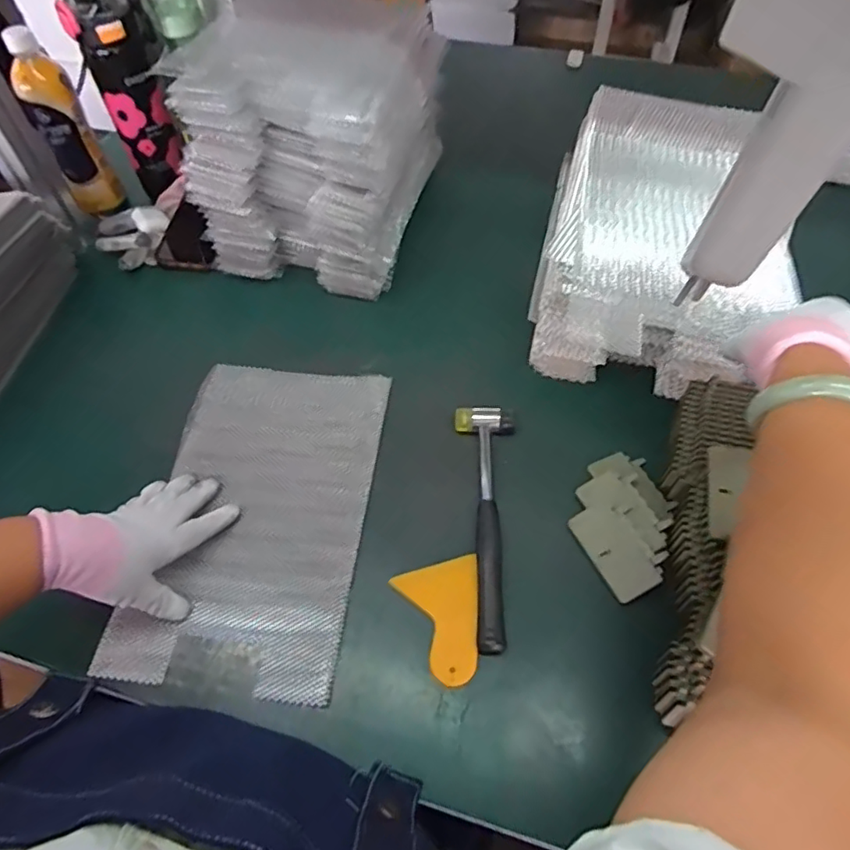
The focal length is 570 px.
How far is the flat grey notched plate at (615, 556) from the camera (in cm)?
51.2
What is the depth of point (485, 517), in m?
0.517
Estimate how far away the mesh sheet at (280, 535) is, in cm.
54.6
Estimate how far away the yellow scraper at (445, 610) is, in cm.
48.4
